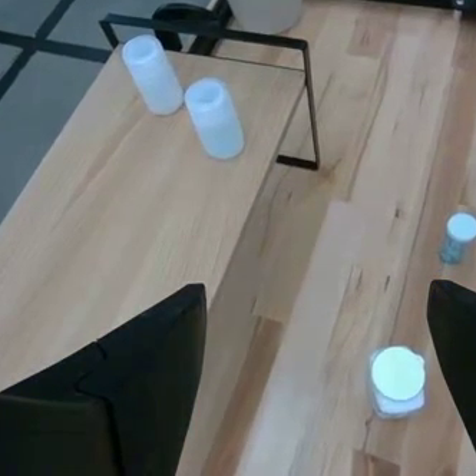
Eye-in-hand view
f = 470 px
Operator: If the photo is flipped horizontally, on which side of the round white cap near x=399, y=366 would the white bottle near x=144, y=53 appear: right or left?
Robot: right
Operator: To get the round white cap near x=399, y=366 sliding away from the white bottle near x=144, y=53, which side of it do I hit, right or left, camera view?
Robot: left
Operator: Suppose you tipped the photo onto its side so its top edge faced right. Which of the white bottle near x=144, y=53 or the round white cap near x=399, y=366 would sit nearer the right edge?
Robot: the white bottle
